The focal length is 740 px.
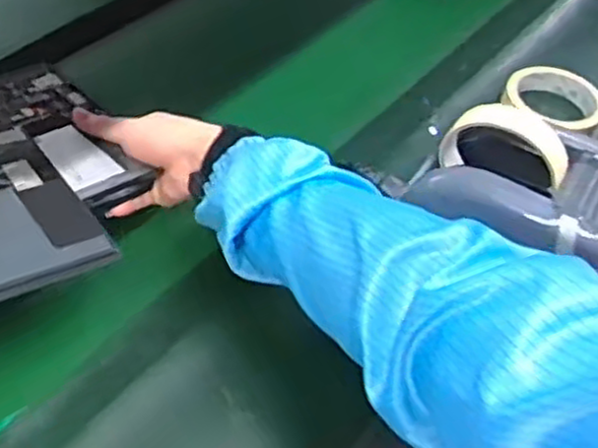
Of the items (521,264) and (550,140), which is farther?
(550,140)

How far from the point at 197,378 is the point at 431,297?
9.00 inches

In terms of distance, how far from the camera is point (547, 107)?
0.815 metres

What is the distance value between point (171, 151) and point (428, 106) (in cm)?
30.9

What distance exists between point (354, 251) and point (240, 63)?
422mm

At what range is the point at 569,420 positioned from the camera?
30.8 cm

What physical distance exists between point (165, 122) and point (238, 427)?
0.235 metres

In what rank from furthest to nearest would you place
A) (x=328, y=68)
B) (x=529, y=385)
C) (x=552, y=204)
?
(x=328, y=68) → (x=552, y=204) → (x=529, y=385)

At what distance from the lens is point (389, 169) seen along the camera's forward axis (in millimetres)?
728

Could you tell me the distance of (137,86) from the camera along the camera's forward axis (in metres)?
0.830

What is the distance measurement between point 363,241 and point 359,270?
17 mm

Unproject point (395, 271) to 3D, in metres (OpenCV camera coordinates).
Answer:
(0.052, 0.025, 0.425)

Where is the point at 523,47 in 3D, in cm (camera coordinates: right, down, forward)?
(26.1, -21.0, 88.6)

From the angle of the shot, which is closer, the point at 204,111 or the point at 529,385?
the point at 529,385

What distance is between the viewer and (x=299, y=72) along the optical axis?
31.07 inches

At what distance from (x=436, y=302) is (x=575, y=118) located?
19.57 inches

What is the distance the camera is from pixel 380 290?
42.2cm

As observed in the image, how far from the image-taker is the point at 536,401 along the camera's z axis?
321 mm

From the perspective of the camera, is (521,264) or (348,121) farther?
(348,121)

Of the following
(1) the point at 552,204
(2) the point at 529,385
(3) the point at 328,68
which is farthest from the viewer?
(3) the point at 328,68

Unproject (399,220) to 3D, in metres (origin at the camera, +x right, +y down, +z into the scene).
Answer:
(0.058, -0.004, 0.448)

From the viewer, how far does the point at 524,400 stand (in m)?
0.325

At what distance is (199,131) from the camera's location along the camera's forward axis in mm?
565
